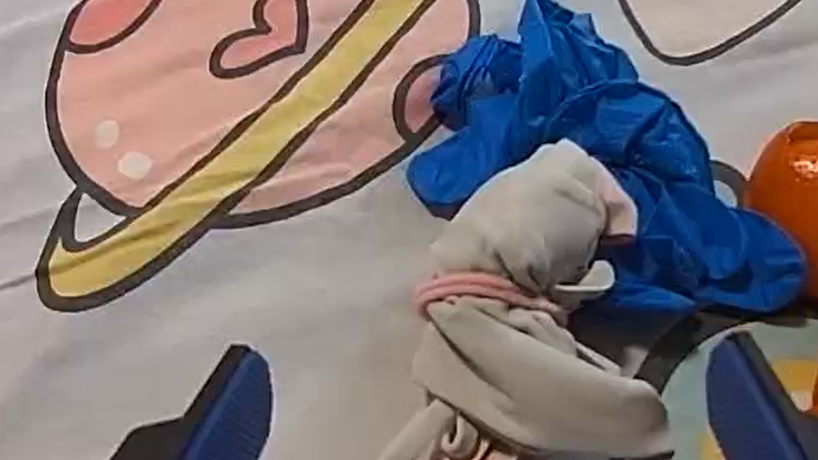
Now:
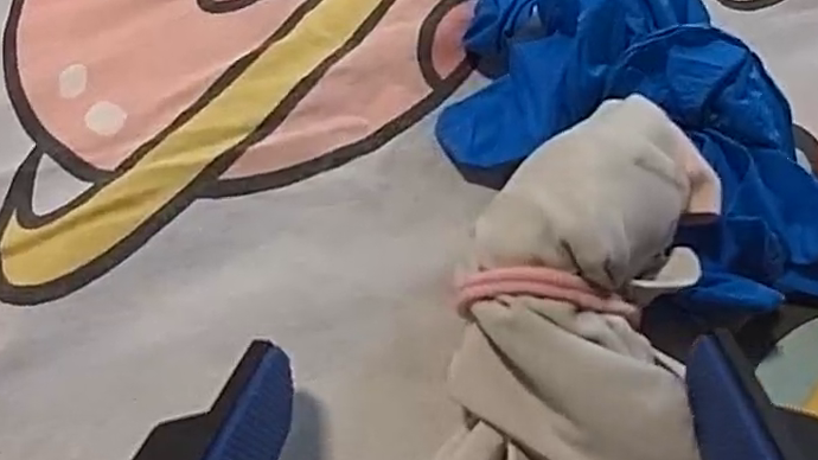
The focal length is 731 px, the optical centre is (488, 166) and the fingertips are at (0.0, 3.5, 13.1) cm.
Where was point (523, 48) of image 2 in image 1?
[478, 104]
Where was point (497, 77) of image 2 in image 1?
[458, 130]
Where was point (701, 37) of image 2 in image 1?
[626, 90]
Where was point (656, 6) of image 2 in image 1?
[589, 66]
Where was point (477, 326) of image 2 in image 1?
[432, 323]
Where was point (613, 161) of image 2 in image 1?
[538, 192]
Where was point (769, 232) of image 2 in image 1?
[678, 249]
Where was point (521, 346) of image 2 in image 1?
[465, 336]
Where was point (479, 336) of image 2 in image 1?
[434, 330]
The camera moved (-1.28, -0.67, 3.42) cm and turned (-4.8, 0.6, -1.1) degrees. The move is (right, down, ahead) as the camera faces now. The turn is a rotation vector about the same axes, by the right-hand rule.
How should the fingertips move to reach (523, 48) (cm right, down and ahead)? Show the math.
Match in image 1: (478, 104)
Lens distortion: small
Corrected for the turn = (478, 104) rotated by (4.8, -0.6, 1.1) degrees = (472, 41)
Parallax in x = 472 - 523 = -51 px
Pixels from centre = 472 - 488 = -16 px
Depth = (focal length * move right - pixels from centre * move ahead) / parallax = (731 * (-1.28) - (-16) * 3.42) / (-51) = (-935.68 - (-54.72)) / (-51) = -880.96 / (-51) = 17.3 cm
Right of the camera = (x - centre x) * depth / focal length = (523 - 488) * 17.3 / 731 = 0.8 cm
Down from the camera = (y - centre y) * depth / focal length = (48 - 166) * 17.3 / 731 = -2.8 cm
Offset = (right, down, depth) - fingertips = (0.8, -2.8, 17.3) - (0.0, 3.5, 13.1) = (0.8, -6.3, 4.2) cm
Between the fingers? no
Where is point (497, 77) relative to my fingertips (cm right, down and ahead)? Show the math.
Match in image 1: (458, 130)
Lens distortion: small
Corrected for the turn = (458, 130) rotated by (4.8, -0.6, 1.1) degrees = (451, 68)
Parallax in x = 451 - 497 = -46 px
Pixels from centre = 451 - 488 = -37 px
Depth = (focal length * move right - pixels from centre * move ahead) / parallax = (731 * (-1.28) - (-37) * 3.42) / (-46) = (-935.68 - (-126.54)) / (-46) = -809.14 / (-46) = 17.6 cm
Right of the camera = (x - centre x) * depth / focal length = (497 - 488) * 17.6 / 731 = 0.2 cm
Down from the camera = (y - centre y) * depth / focal length = (77 - 166) * 17.6 / 731 = -2.1 cm
Offset = (right, down, depth) - fingertips = (0.2, -2.1, 17.6) - (0.0, 3.5, 13.1) = (0.2, -5.6, 4.5) cm
Between the fingers? no
